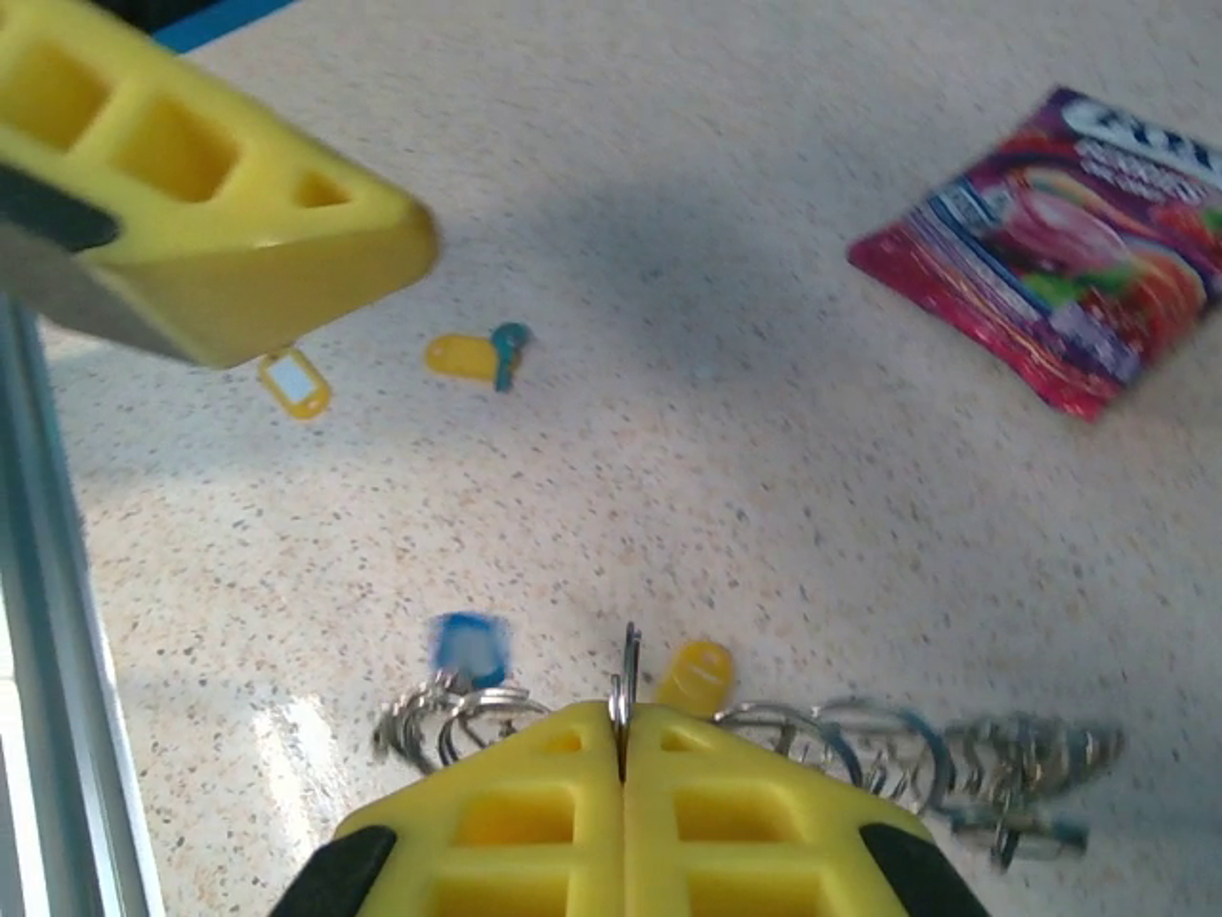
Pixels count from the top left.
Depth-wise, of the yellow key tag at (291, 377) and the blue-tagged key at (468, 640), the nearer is the blue-tagged key.
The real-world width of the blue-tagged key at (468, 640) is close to 2.9 centimetres.
